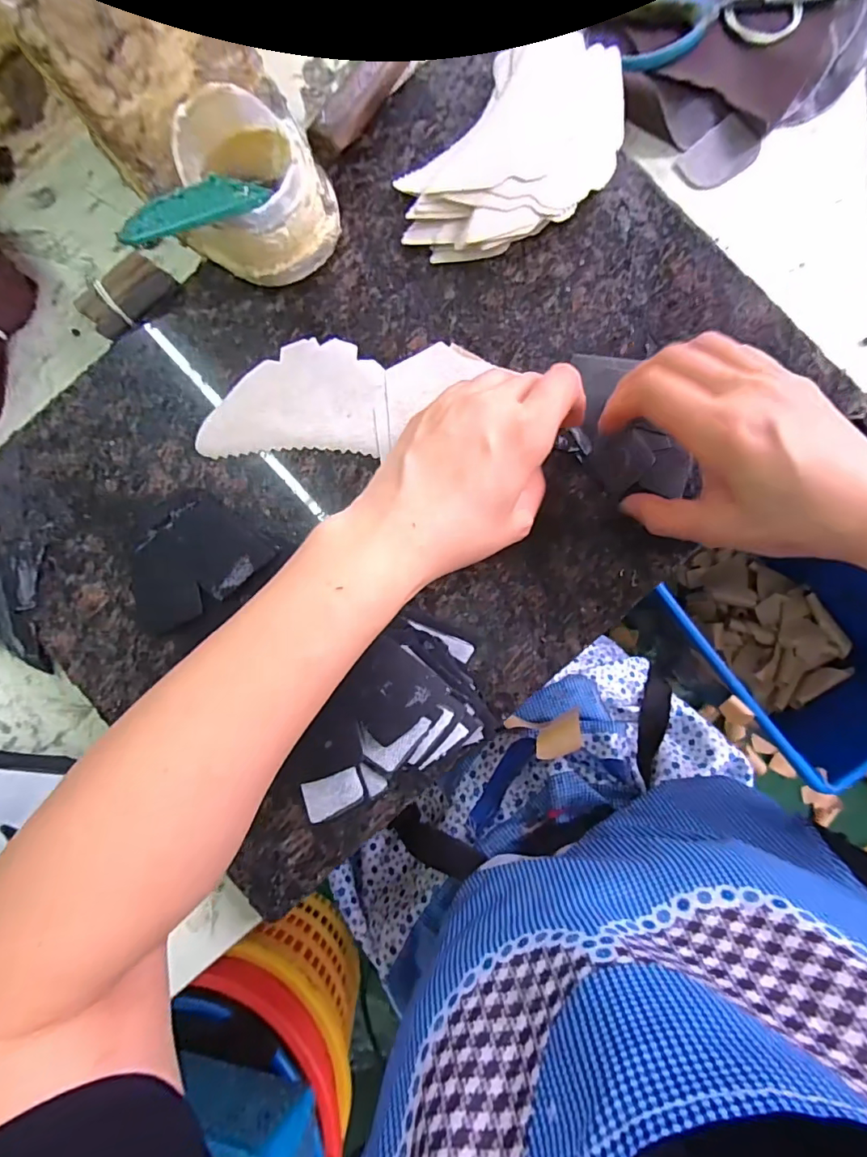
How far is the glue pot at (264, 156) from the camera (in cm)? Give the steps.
Edges: (255, 95), (255, 285)
True size: about 11.4 cm
Size in the image = 285 - 95 = 190 px
Focal length: about 500 px
Distance from the camera = focal length * true size / size in the image = 500 * 11.4 / 190 = 30.0 cm
